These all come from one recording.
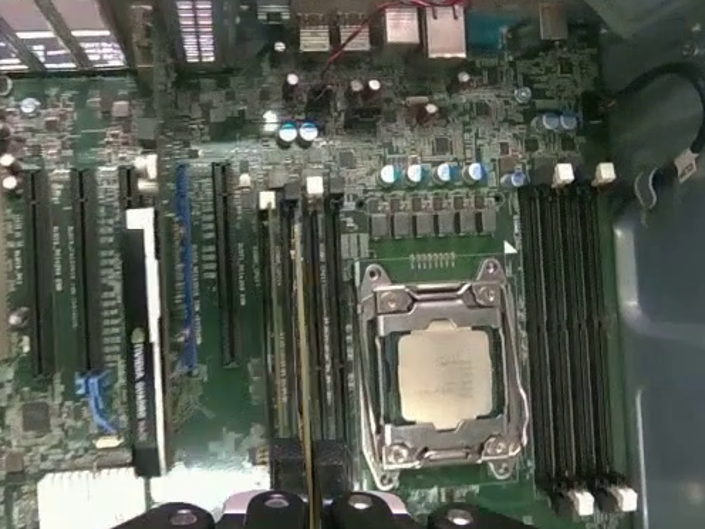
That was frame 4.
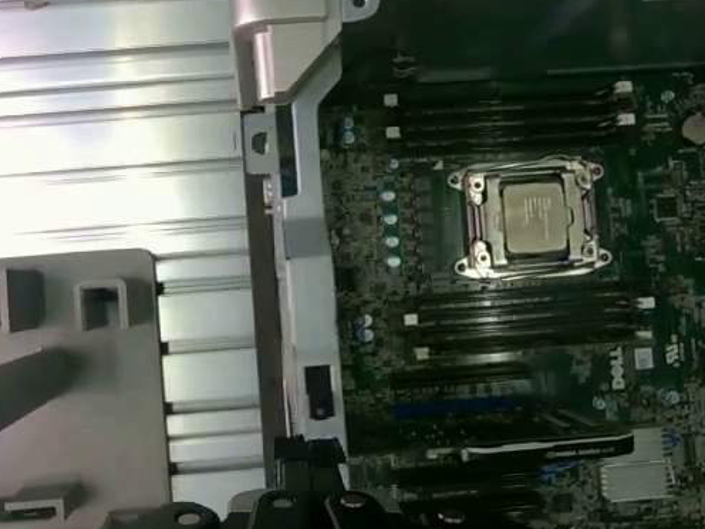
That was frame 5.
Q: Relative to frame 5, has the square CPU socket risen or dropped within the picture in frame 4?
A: dropped
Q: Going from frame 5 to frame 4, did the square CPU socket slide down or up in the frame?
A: down
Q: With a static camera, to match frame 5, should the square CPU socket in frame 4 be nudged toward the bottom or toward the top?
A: toward the top
